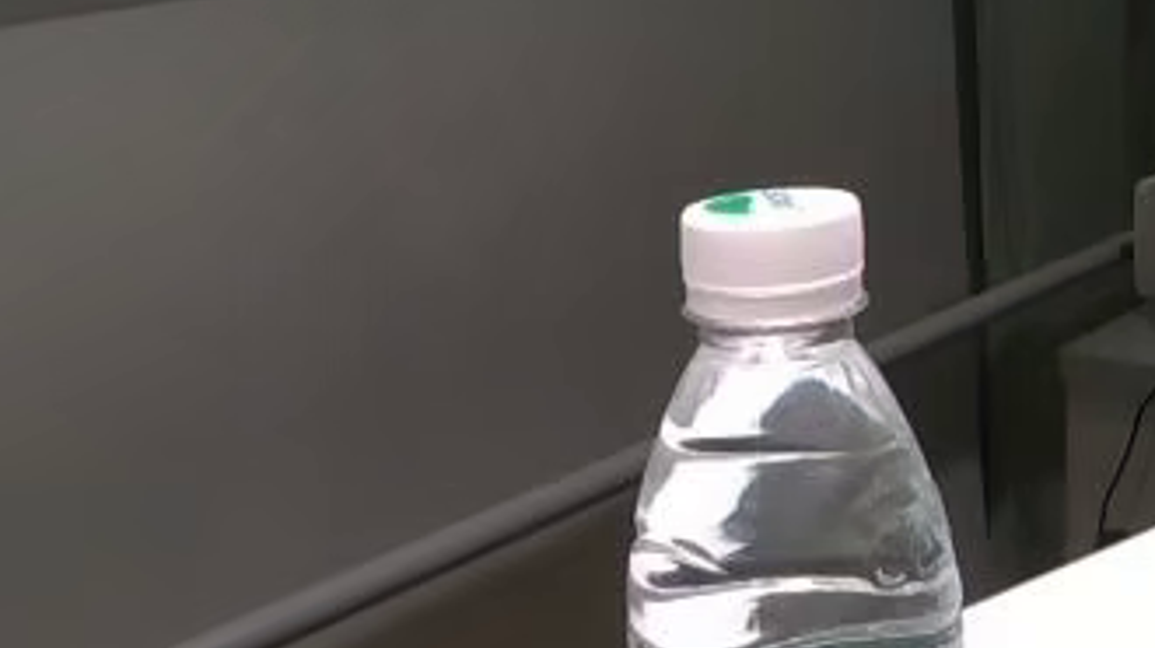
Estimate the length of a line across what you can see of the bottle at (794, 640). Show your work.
Real span ≈ 6.0 cm
Edge pixels: (631, 640), (960, 640)
Apparent span = 960 − 631 = 329 px
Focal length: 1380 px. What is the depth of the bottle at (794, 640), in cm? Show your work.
Distance = focal length × real span / apparent span = 1380 × 6.0 / 329 = 25.2 cm
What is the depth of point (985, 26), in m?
1.296
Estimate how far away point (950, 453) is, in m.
1.322
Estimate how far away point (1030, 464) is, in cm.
140.1
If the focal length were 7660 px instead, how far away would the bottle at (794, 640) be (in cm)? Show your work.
Distance = focal length × real span / apparent span = 7660 × 6.0 / 329 = 139.7 cm
